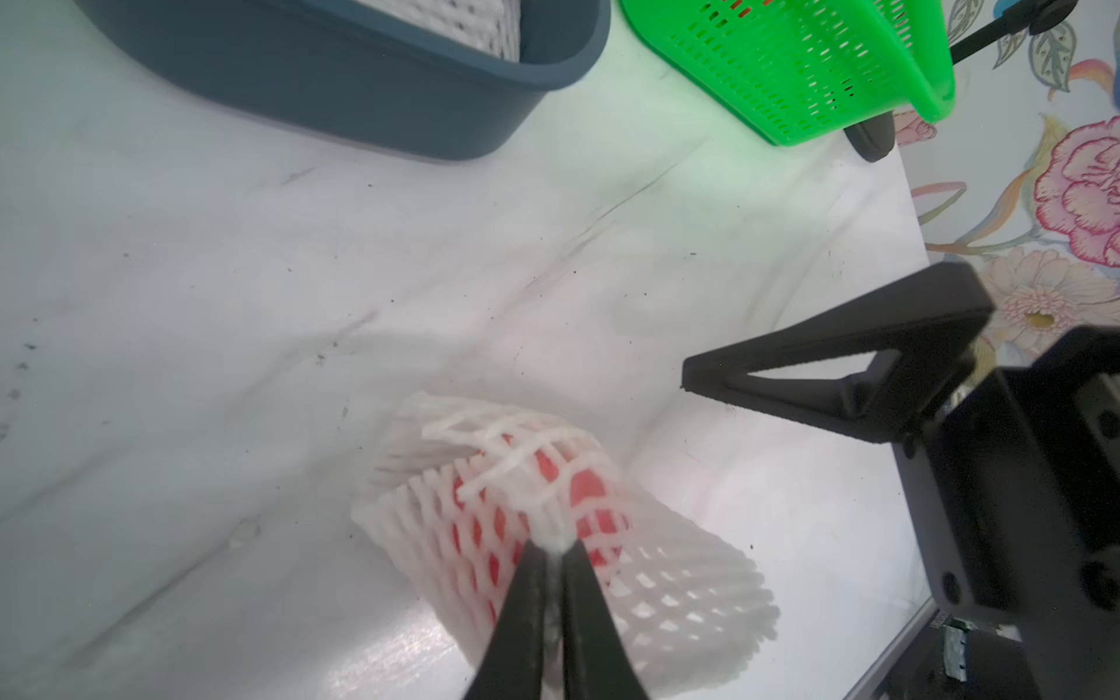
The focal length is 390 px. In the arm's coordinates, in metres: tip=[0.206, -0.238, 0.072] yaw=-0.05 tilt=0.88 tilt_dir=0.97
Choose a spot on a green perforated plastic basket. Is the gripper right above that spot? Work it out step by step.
Green perforated plastic basket: at (807, 66)
Where the gripper would land: (469, 523)
Gap right in the picture: about 0.180 m
Gap up in the picture: about 0.236 m
Picture right, in the arm's axes = (cos(yaw), sin(yaw)) = (cos(-0.05), sin(-0.05)) = (0.999, -0.050)
Picture up, in the arm's axes = (-sin(yaw), cos(yaw)) = (0.050, 0.999)
Move = gap right * picture right + gap up * picture up = 0.180 * (0.999, -0.050) + 0.236 * (0.050, 0.999) = (0.192, 0.227) m
Target = tip + move = (0.206, -0.238) + (0.192, 0.227) = (0.398, -0.011) m
Length of the move = sqrt(0.192^2 + 0.227^2) = 0.297 m
Lined up (within 0.02 m)? 0.297 >= 0.02, so no
